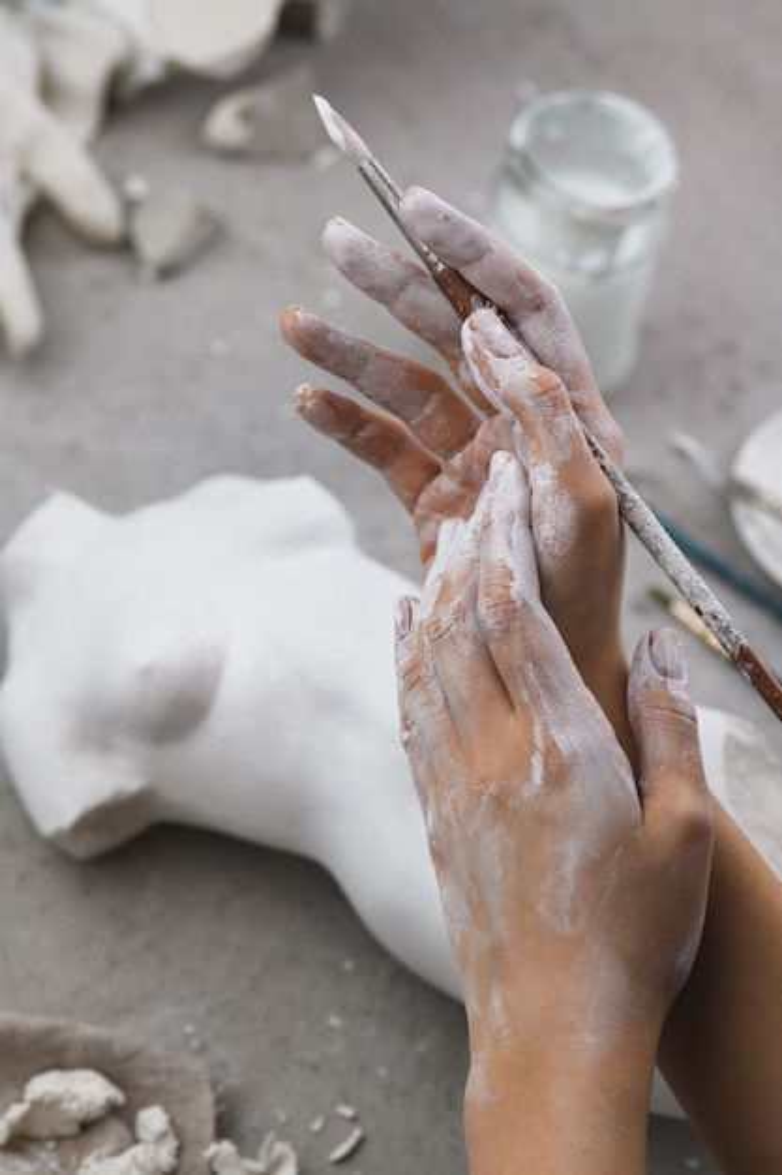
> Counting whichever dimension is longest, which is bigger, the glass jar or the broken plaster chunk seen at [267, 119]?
The glass jar.
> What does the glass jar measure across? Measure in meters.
~0.064 m.
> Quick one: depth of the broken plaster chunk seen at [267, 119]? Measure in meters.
~0.962 m.
